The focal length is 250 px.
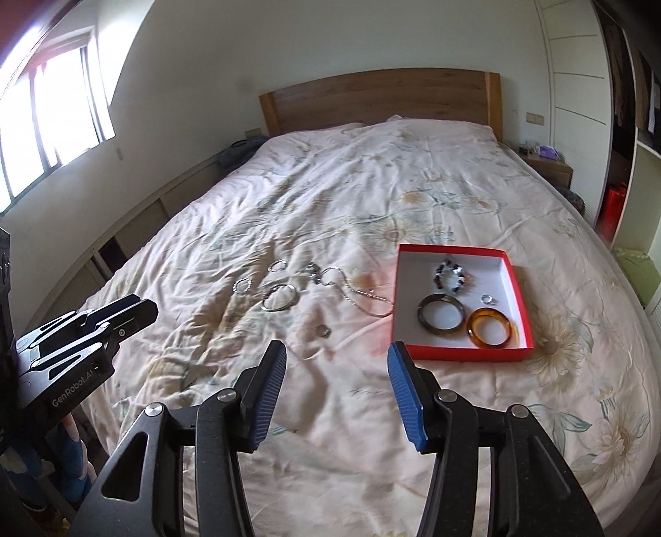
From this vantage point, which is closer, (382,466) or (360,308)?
(382,466)

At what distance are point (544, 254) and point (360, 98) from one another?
172.9 centimetres

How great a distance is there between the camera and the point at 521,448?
48 millimetres

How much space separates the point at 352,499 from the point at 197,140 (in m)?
2.261

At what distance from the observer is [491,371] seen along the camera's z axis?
0.280m

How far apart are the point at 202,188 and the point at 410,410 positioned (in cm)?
217.3

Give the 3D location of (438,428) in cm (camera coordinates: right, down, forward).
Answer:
(3.2, 4.7, 6.7)

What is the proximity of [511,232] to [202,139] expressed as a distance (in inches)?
85.49

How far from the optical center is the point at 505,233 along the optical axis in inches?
18.34

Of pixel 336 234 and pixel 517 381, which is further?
pixel 336 234

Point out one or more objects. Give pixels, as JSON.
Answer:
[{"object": "amber bangle", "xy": [492, 329]}, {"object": "dark bangle", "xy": [441, 317]}, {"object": "black-and-white bead bracelet", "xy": [451, 274]}, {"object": "small silver ring", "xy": [488, 299]}]

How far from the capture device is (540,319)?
30.9cm

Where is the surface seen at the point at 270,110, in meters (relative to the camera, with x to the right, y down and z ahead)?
(-0.545, -1.402, 1.702)

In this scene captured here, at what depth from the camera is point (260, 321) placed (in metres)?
0.435

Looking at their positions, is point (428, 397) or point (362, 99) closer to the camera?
point (428, 397)

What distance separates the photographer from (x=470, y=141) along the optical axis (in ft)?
3.613

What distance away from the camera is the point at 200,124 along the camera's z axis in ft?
5.122

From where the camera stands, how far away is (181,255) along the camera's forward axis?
65.9 centimetres
